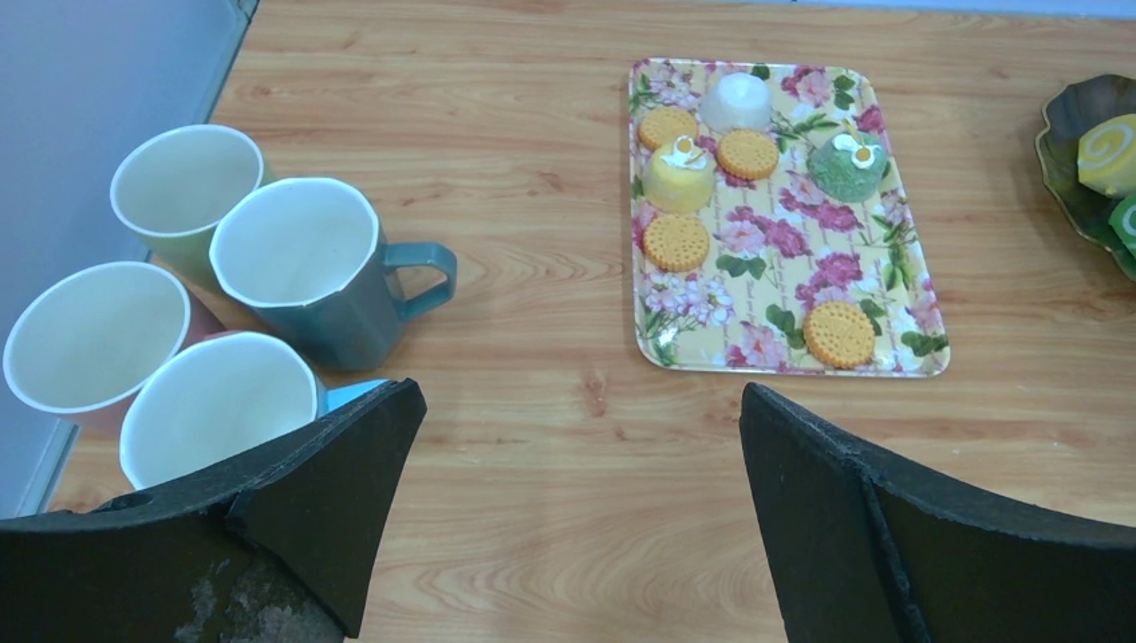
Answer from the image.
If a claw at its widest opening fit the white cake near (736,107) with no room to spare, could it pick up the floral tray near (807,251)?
no
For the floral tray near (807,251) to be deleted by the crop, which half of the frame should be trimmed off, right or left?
right
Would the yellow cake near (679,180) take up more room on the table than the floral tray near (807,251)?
no
